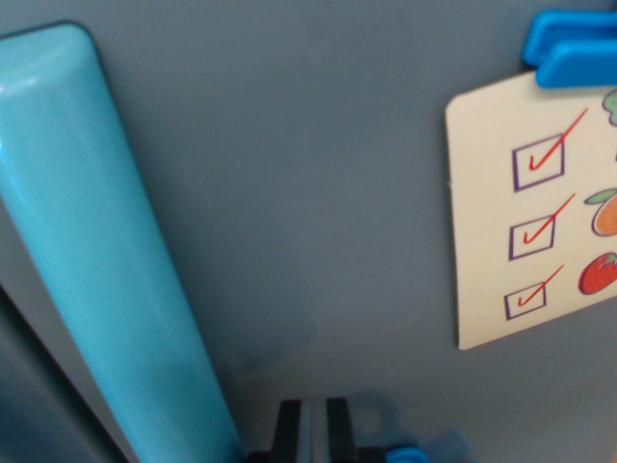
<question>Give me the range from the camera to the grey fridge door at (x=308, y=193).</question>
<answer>Roughly 233 mm</answer>
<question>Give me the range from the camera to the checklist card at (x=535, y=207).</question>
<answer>Roughly 263 mm</answer>
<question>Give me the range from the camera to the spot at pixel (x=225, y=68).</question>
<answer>Roughly 194 mm</answer>
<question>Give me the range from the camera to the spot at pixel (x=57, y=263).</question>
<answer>Roughly 188 mm</answer>
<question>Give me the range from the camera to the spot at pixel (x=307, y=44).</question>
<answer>Roughly 196 mm</answer>
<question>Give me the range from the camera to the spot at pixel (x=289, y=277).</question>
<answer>Roughly 259 mm</answer>
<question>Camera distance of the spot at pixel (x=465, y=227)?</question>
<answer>Roughly 260 mm</answer>
